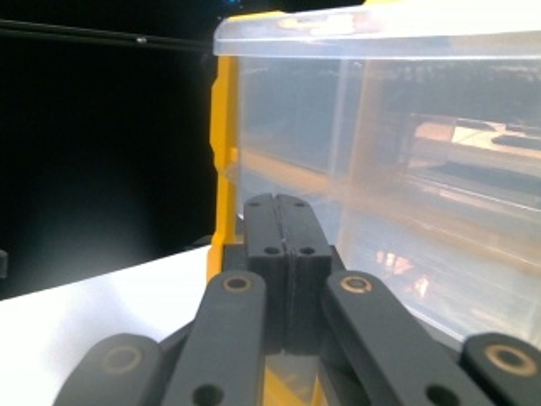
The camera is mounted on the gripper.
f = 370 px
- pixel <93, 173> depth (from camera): 116 centimetres.
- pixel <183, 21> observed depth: 124 centimetres.
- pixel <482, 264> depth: 18 centimetres.
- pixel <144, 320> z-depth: 41 centimetres.
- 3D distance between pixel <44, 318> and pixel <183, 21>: 114 centimetres.
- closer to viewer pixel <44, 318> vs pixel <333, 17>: Pixel <333, 17>.
